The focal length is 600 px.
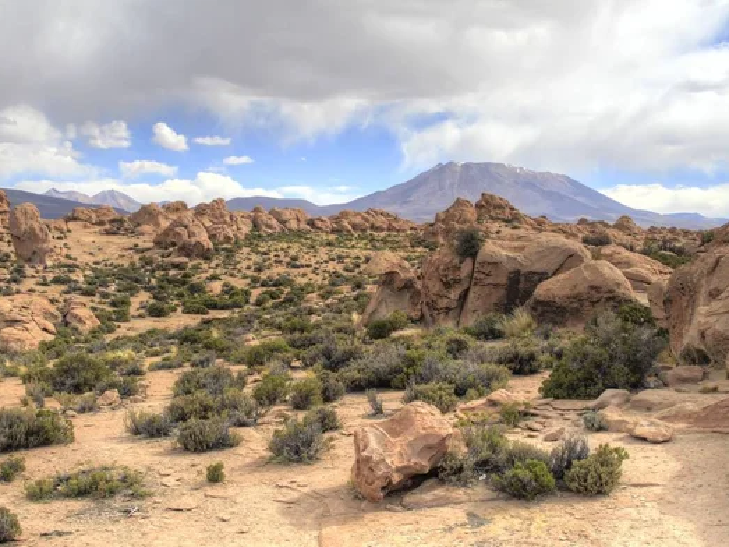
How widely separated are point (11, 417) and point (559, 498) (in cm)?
780

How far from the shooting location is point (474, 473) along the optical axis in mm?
6785

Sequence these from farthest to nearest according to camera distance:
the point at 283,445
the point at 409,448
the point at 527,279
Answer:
the point at 527,279, the point at 283,445, the point at 409,448

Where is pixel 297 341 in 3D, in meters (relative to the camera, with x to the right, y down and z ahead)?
(-1.99, 2.00, 17.70)

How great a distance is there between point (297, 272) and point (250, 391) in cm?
3365

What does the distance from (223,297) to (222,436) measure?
94.3 feet

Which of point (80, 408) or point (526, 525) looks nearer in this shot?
point (526, 525)

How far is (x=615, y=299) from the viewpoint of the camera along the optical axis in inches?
629

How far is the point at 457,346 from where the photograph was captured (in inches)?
580

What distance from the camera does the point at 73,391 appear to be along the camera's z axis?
13037 millimetres

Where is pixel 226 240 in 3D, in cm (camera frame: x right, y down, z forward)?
(-1379, -327, 5944)

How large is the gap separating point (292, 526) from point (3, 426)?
5.27 metres

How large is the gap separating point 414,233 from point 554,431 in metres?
70.8

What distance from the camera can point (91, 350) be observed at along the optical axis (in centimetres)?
1957

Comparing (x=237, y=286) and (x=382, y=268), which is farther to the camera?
(x=237, y=286)

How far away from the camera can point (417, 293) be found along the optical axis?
22.3 meters

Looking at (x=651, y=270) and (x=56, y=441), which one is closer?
(x=56, y=441)

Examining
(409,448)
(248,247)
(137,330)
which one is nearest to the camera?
(409,448)

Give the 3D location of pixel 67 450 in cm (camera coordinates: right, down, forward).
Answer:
(-437, 260, 869)

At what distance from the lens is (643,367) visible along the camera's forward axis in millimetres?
10454

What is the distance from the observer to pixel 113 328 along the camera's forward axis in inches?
1068

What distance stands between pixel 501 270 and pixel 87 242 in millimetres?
50604

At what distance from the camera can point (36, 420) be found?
8.91 m
